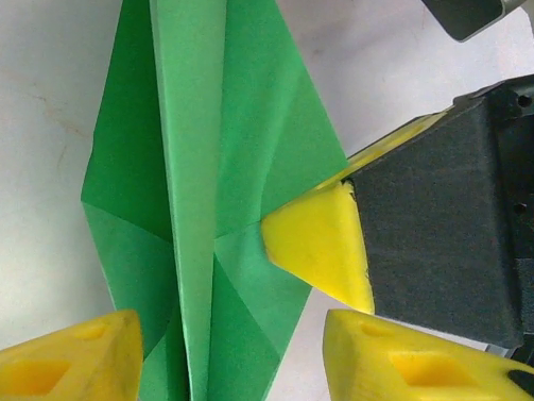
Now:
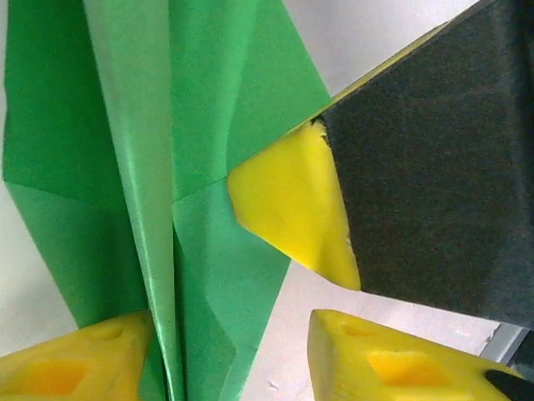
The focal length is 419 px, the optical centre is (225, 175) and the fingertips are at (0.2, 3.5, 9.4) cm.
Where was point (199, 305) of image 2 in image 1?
[228, 329]
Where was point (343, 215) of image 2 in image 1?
[363, 254]
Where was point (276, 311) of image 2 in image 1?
[293, 340]
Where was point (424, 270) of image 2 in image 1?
[424, 299]
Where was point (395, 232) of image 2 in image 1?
[403, 269]
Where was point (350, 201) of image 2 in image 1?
[370, 243]
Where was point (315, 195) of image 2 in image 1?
[341, 237]
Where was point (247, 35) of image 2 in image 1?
[286, 110]
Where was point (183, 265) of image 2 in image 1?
[220, 292]
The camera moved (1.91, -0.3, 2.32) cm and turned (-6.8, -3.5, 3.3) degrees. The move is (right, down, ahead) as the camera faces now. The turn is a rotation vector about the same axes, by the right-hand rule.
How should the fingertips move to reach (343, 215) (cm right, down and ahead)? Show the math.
Match in image 1: (363, 254)
Lens distortion: small
Corrected for the turn = (363, 254) rotated by (6.8, 3.5, -3.3) degrees = (393, 196)
Disparity in x = 393 - 343 = 50 px
Pixels from centre = 393 - 225 = 168 px
Depth = (focal length × move right - pixels from centre × move ahead) / disparity = (419 × 1.91 - 168 × 2.32) / 50 = (800.29 - 389.76) / 50 = 410.53 / 50 = 8.2 cm
Right of the camera = (x - centre x) × depth / focal length = (343 - 225) × 8.2 / 419 = 2.3 cm
Down from the camera = (y - centre y) × depth / focal length = (215 - 175) × 8.2 / 419 = 0.8 cm
Offset = (right, down, depth) - fingertips = (2.3, 0.8, 8.2) - (0.2, 3.5, 9.4) = (2.1, -2.7, -1.2) cm
Between the fingers? no
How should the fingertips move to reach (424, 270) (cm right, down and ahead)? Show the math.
Match in image 1: (424, 299)
Lens distortion: small
Corrected for the turn = (424, 299) rotated by (6.8, 3.5, -3.3) degrees = (456, 237)
Disparity in y = 237 - 270 = -33 px
Pixels from centre = 237 - 175 = 62 px
Depth = (focal length × move down - pixels from centre × move ahead) / disparity = (419 × (-0.3) - 62 × 2.32) / (-33) = (-125.7 - 143.84) / (-33) = -269.54 / (-33) = 8.2 cm
Right of the camera = (x - centre x) × depth / focal length = (424 - 225) × 8.2 / 419 = 3.9 cm
Down from the camera = (y - centre y) × depth / focal length = (270 - 175) × 8.2 / 419 = 1.9 cm
Offset = (right, down, depth) - fingertips = (3.9, 1.9, 8.2) - (0.2, 3.5, 9.4) = (3.7, -1.6, -1.2) cm
Between the fingers? no
